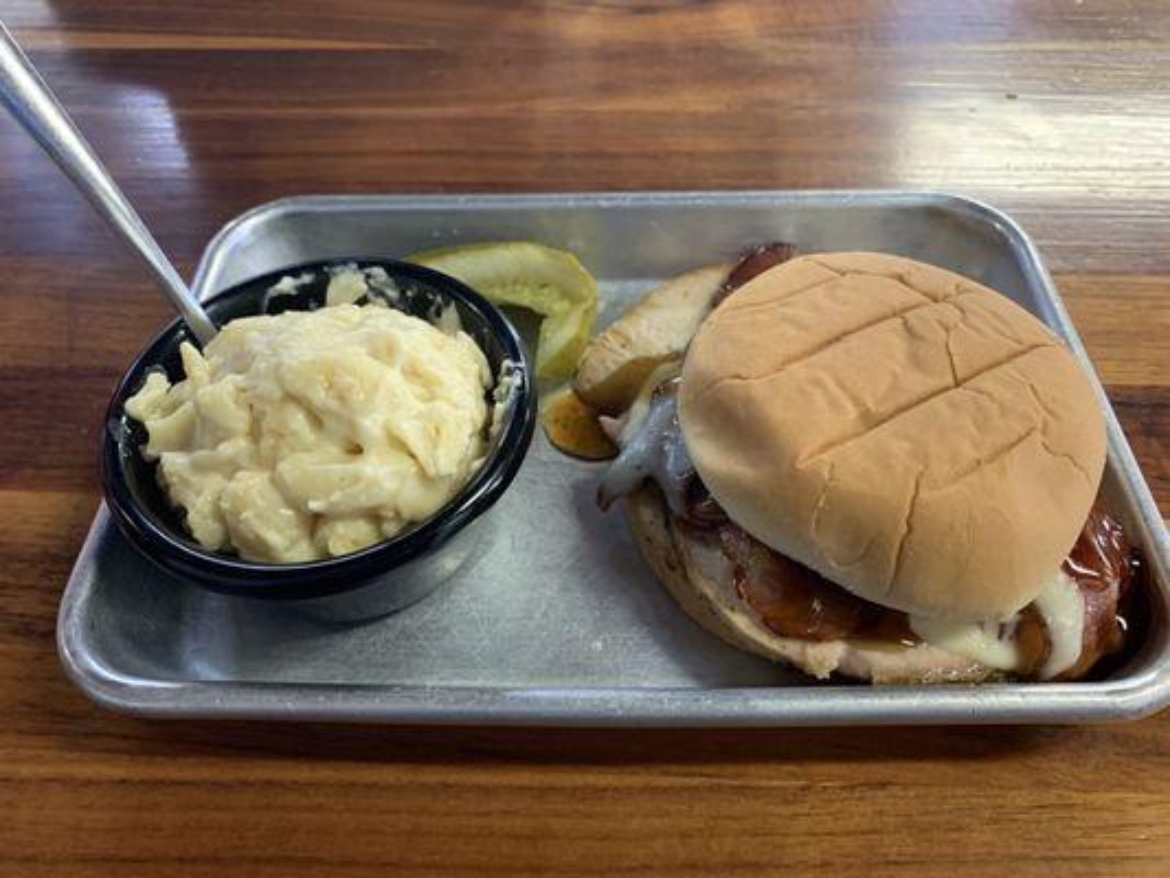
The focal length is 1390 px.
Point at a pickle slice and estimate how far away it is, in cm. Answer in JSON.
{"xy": [530, 290], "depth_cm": 40.6}
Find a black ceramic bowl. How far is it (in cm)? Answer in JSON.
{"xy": [365, 567], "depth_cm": 30.9}
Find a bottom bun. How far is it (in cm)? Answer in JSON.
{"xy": [745, 631], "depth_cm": 32.2}
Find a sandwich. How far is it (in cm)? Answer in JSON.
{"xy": [865, 468], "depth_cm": 30.1}
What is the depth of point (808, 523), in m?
0.301
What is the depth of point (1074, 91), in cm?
50.9
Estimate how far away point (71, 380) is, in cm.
40.5
